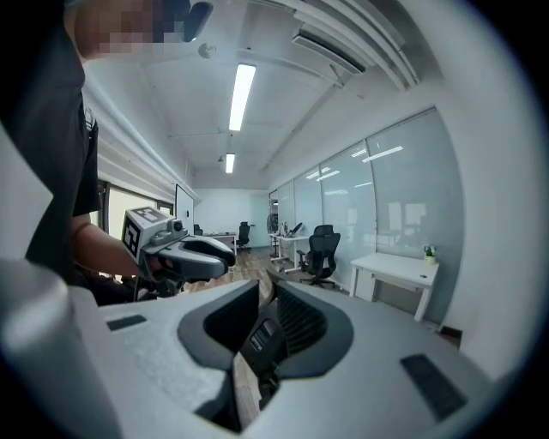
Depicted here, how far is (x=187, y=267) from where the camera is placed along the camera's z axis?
134 millimetres

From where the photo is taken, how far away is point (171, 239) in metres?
0.172

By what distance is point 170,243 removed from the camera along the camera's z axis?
0.536 ft

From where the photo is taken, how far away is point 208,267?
0.450 ft

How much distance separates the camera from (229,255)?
0.635 ft

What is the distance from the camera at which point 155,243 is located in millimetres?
144

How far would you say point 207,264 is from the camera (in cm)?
13.7
